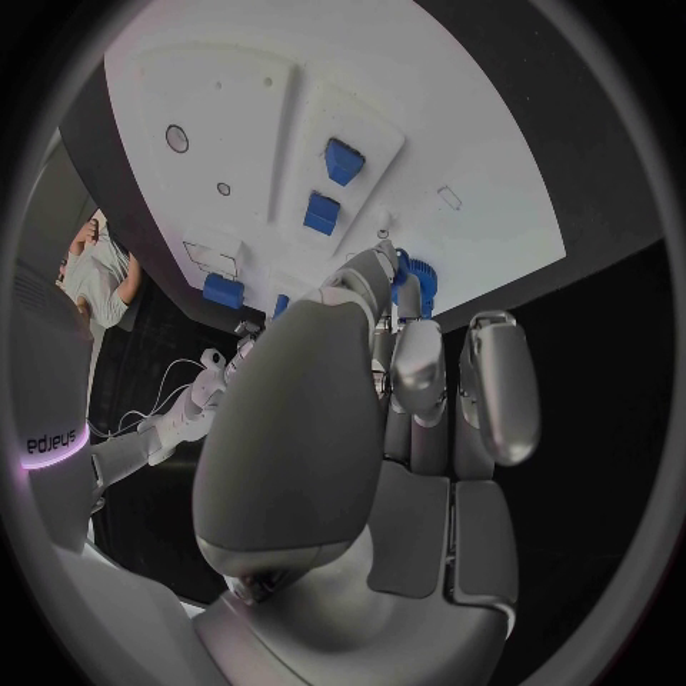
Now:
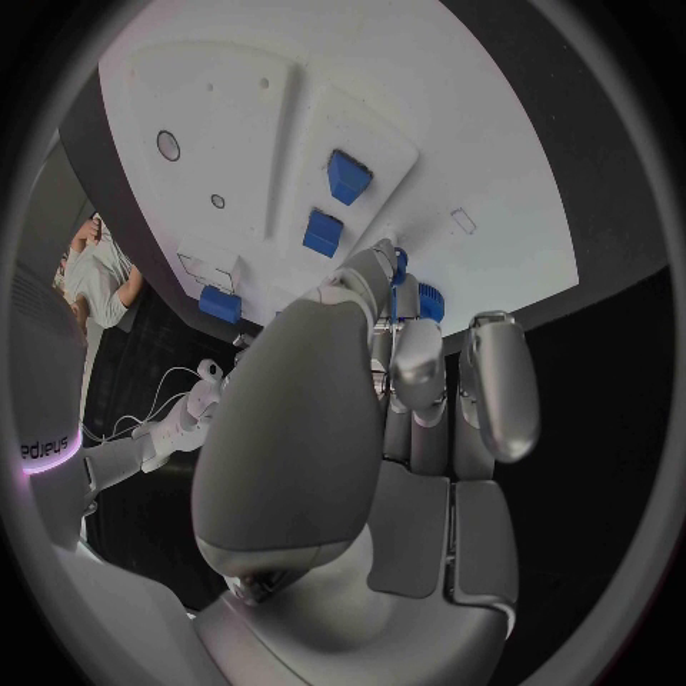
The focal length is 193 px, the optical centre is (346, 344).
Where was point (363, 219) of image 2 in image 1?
[358, 199]
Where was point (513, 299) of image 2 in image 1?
[503, 273]
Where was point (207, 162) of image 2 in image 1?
[214, 152]
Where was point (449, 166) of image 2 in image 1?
[433, 148]
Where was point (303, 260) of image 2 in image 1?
[303, 241]
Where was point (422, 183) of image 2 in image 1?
[410, 165]
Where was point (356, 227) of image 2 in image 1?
[352, 207]
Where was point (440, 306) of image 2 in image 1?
[433, 281]
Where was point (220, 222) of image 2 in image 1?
[225, 208]
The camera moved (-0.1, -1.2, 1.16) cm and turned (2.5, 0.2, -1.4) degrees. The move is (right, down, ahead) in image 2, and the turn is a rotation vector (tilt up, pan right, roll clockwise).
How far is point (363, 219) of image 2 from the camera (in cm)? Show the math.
Same point in image 1: (358, 199)
Lens distortion: too large to triangulate
Depth ≈ 11.0 cm
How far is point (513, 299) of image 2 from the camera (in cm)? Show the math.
Same point in image 1: (503, 273)
Lens distortion: too large to triangulate
Depth ≈ 13.6 cm
